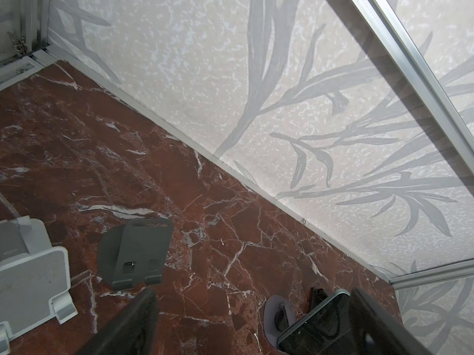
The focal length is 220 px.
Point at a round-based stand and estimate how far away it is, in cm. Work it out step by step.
Location: (277, 310)
Opposite edges: (265, 333), (288, 301)
Apparent size = √((288 - 265)² + (333 - 301)²) = 39 px
True size ≈ 7.2 cm
Distance from the camera = focal length × true size / apparent size = 220 × 7.2 / 39 = 40.6 cm
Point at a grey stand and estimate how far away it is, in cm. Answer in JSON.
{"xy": [135, 244], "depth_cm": 26.7}
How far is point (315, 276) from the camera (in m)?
0.558
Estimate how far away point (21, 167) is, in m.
0.289
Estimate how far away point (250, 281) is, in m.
0.429
